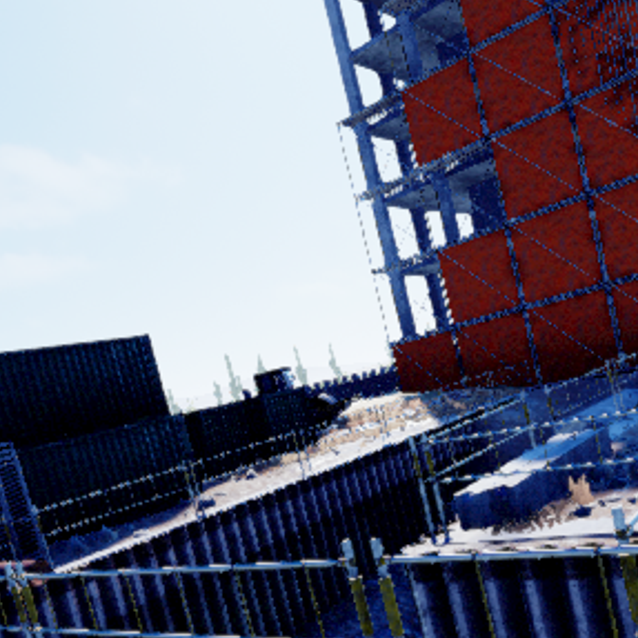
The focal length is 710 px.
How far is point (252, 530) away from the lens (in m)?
17.2

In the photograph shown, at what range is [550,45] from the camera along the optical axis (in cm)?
3321

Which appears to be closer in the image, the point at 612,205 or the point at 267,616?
the point at 267,616

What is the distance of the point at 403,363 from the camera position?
3886 centimetres

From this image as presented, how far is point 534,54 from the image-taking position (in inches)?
1325

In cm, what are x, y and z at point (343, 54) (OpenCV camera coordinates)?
(146, -1396, 4244)

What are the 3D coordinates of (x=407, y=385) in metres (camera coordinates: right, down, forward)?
(4.89, 3.86, 38.77)

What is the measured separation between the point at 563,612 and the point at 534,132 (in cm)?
2960

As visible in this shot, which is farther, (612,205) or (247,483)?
(612,205)

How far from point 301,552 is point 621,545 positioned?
16.3 meters

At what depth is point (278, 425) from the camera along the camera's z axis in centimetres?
2660

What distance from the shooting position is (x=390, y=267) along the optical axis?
3902cm

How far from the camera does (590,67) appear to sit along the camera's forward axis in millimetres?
32156

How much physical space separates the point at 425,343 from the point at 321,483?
63.9 feet

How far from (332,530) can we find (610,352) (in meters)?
18.5

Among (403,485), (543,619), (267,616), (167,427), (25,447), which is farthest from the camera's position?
(403,485)

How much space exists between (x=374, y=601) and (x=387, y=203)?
1057 inches

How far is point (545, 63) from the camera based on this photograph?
1313 inches

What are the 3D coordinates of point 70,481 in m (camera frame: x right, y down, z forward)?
(-6.36, 4.24, 18.06)

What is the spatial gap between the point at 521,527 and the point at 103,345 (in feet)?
52.3

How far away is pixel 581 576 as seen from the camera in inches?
281

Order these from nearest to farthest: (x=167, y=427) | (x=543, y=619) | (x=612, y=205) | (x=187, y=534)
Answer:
(x=543, y=619) → (x=187, y=534) → (x=167, y=427) → (x=612, y=205)
